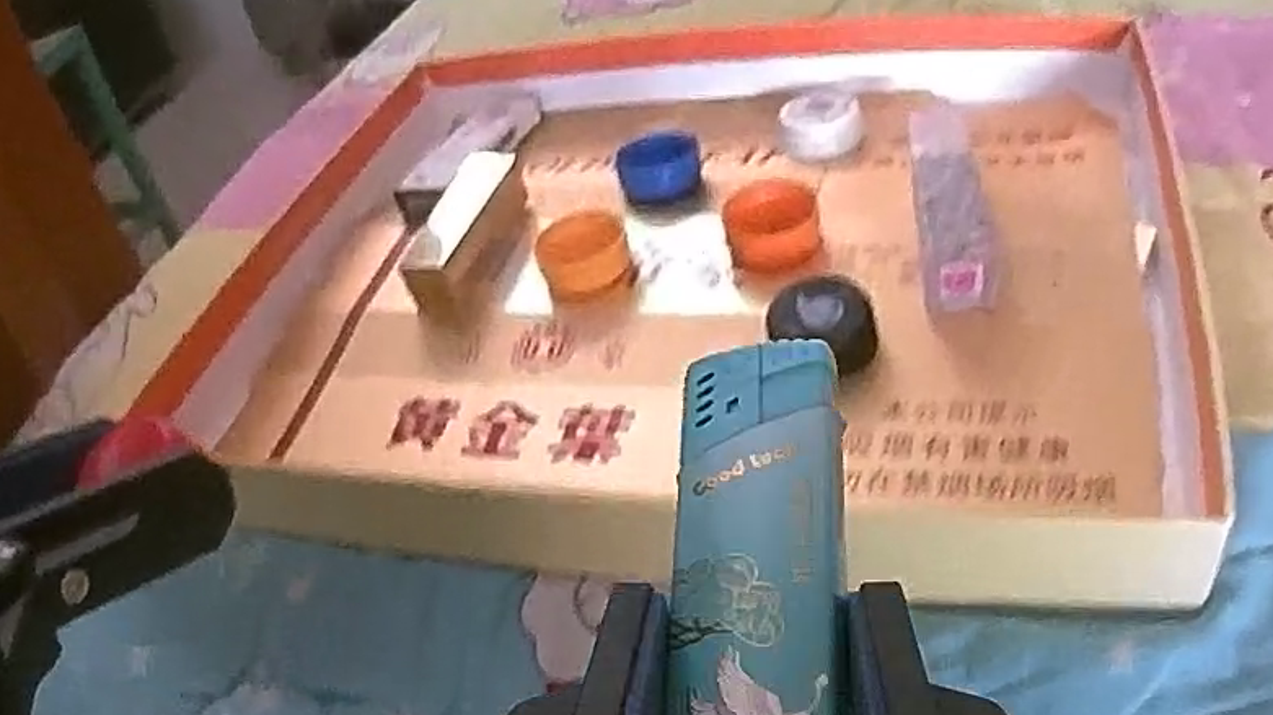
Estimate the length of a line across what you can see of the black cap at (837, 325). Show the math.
Real span ≈ 3.0 cm
Edge pixels: (781, 293), (878, 348)
Span in the image = sqrt((878 - 781)^2 + (348 - 293)^2) = 112 px
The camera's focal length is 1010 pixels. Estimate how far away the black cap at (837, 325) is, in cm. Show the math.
Depth = focal length * real span / span in the image = 1010 * 3.0 / 112 = 27.1 cm
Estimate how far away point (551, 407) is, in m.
0.278
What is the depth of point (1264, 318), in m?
0.261
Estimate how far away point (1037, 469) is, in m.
0.236
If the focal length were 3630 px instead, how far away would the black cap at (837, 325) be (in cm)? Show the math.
Depth = focal length * real span / span in the image = 3630 * 3.0 / 112 = 97.2 cm
